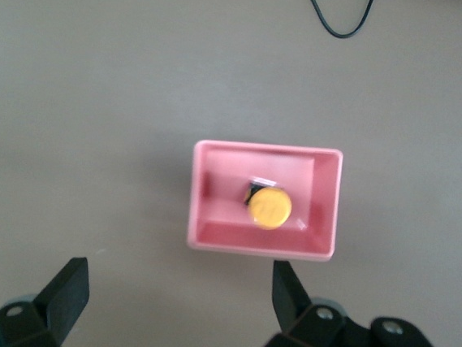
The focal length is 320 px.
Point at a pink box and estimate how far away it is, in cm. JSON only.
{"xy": [308, 172], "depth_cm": 37.0}
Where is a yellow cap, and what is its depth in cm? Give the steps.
Position in the image: (269, 208)
Endpoints: (255, 222), (284, 192)
Apparent span = sqrt((284 - 255)^2 + (222 - 192)^2) = 42 px
Actual span: about 3.9 cm
Depth = focal length * actual span / apparent span = 320 * 3.9 / 42 = 29.7 cm
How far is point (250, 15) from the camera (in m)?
0.372
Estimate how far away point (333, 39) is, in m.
0.365
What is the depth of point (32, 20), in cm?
39.4
